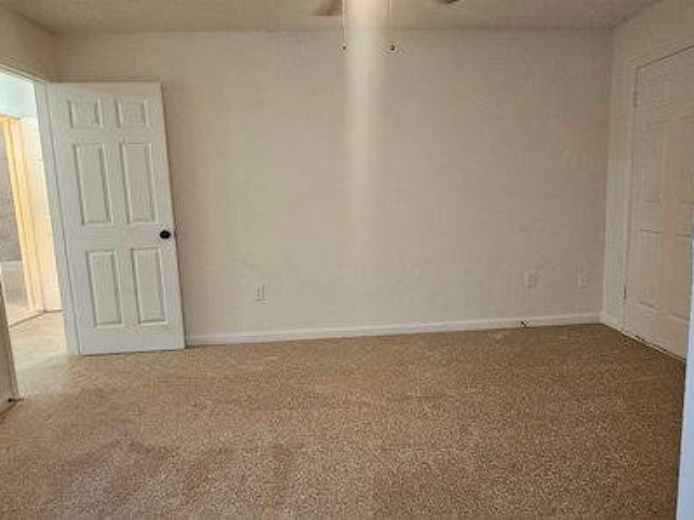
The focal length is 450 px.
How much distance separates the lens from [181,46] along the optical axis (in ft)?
10.8

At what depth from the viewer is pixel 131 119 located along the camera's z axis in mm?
3217

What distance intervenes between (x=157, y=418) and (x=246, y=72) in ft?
7.86

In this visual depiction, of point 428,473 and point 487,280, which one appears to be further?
point 487,280

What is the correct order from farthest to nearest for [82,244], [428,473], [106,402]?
[82,244]
[106,402]
[428,473]

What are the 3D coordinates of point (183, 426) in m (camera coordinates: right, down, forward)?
(-0.84, 0.86, 2.38)

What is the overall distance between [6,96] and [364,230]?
3.64 m

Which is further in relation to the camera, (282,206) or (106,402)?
(282,206)

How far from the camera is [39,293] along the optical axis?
16.1 ft

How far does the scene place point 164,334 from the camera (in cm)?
350

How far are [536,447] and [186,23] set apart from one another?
331 centimetres

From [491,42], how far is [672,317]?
234cm

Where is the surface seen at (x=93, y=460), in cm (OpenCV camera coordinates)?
(-115, 91, 212)

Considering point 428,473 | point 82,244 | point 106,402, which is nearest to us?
point 428,473

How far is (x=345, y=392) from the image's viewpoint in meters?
2.70

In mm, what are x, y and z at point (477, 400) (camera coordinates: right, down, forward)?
(732, 787, 2511)

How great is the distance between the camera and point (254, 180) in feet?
11.4

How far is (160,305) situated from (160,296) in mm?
67

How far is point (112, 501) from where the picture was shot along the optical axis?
1.84 metres

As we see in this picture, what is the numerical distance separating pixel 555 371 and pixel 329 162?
7.06 ft

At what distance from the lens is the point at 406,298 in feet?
12.1

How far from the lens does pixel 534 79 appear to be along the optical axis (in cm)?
343
